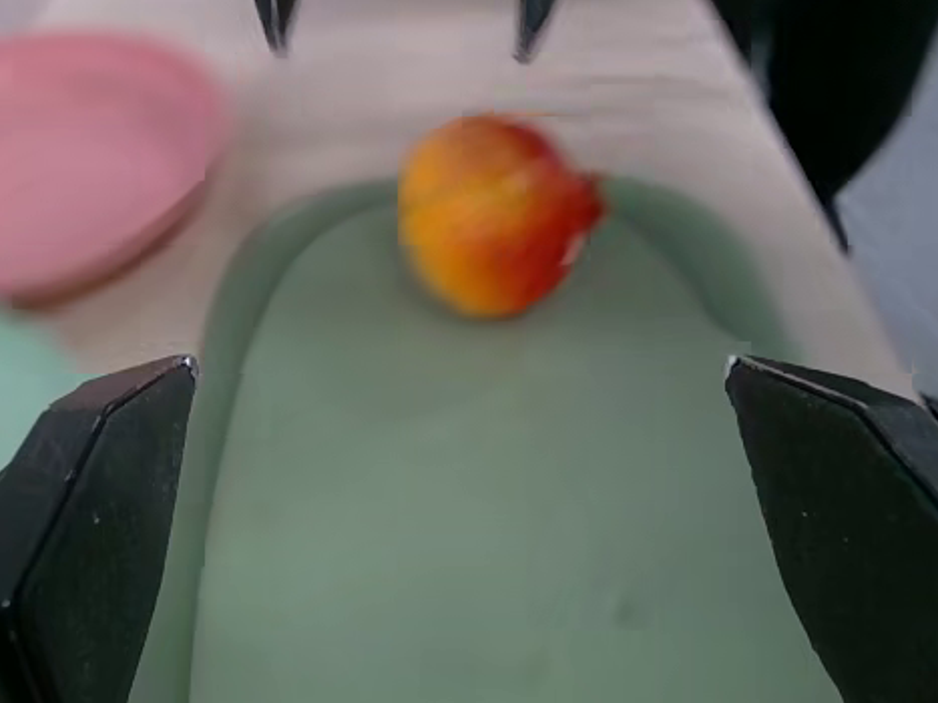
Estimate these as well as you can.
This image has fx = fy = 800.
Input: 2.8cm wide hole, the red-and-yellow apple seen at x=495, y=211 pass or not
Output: No.
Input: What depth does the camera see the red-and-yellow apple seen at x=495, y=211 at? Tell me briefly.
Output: The red-and-yellow apple seen at x=495, y=211 appears at a camera distance of 10.0in.
